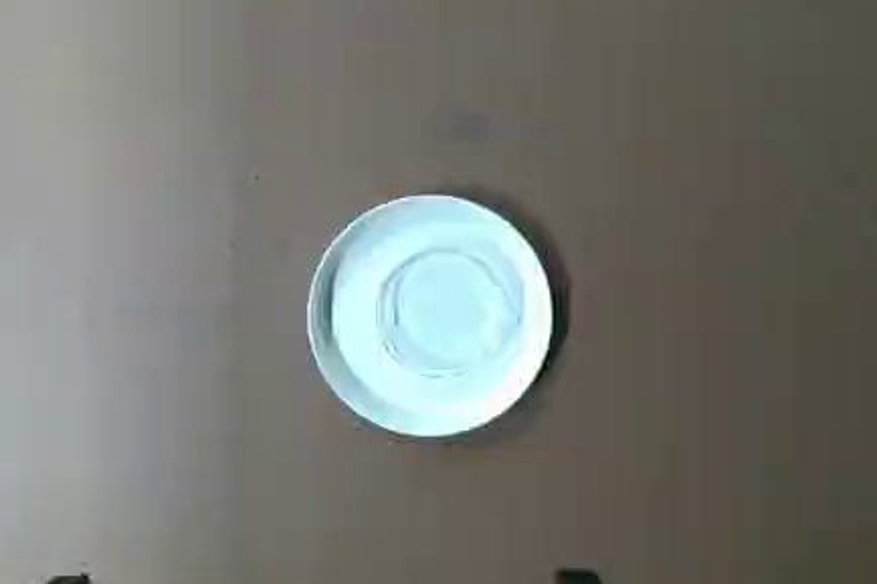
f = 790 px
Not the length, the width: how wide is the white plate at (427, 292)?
Approx. 18.6 cm.
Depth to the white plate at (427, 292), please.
Approx. 60.7 cm.
